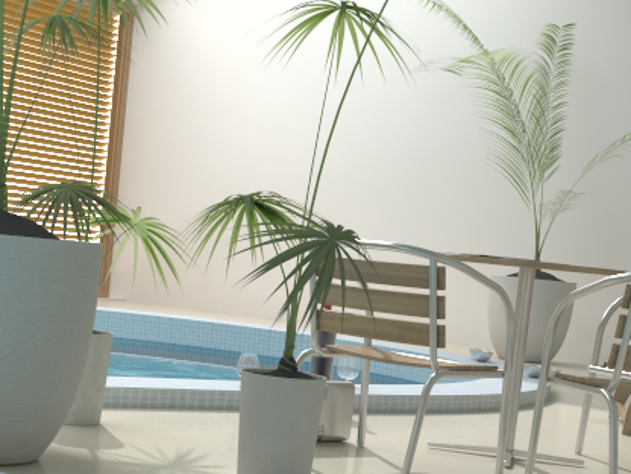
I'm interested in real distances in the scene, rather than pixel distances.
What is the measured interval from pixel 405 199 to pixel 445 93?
3.24ft

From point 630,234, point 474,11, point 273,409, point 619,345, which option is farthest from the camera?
point 474,11

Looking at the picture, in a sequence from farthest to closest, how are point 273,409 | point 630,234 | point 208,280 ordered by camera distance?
point 208,280 → point 630,234 → point 273,409

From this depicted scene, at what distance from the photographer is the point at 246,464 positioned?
377cm

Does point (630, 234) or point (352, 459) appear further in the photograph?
point (630, 234)

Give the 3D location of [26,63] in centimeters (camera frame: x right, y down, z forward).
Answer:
(-277, -167, 1292)

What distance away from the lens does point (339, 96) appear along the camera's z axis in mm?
12746

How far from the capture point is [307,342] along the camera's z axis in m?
10.0

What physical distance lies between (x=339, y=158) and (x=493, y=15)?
1.86 m

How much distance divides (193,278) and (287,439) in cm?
974

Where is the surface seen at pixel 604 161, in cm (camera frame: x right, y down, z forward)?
(236, -60, 1152)

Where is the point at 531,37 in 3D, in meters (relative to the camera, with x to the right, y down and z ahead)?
(1.81, -1.67, 11.90)

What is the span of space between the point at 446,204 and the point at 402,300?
26.0 ft

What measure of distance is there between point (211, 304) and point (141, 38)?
9.33 ft

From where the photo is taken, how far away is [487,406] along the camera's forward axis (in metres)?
6.61

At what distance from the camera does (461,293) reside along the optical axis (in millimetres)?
12039

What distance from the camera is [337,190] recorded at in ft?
41.6

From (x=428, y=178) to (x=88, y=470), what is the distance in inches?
344

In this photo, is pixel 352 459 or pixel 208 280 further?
pixel 208 280

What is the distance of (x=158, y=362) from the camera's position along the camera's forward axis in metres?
10.1

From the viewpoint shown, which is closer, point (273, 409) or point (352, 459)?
point (273, 409)

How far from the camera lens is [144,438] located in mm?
4487

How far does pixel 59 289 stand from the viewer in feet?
11.9
